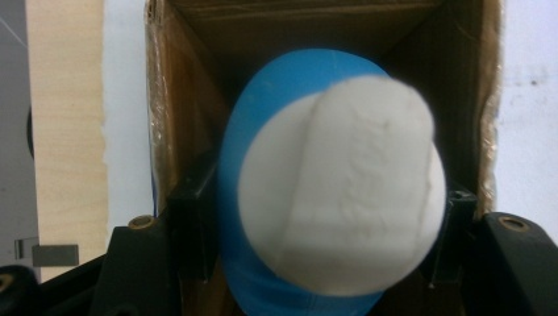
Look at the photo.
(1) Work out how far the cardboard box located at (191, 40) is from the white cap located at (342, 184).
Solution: 8.1 centimeters
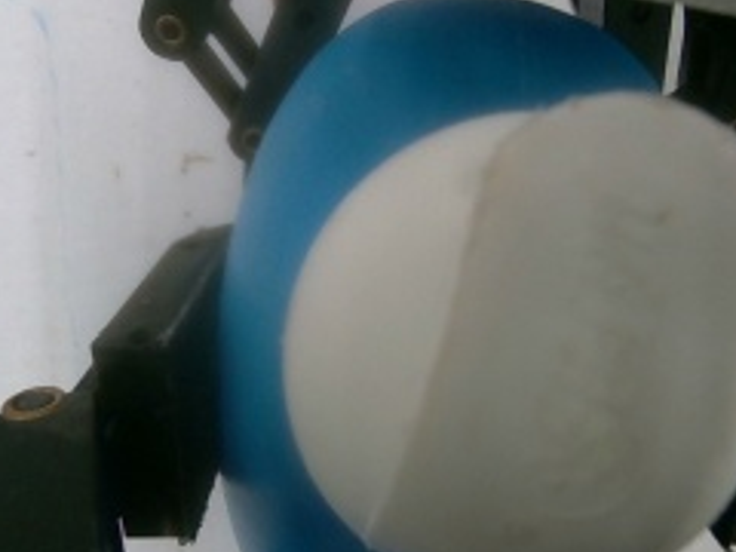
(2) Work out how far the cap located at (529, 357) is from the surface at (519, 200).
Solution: 1.3 centimeters
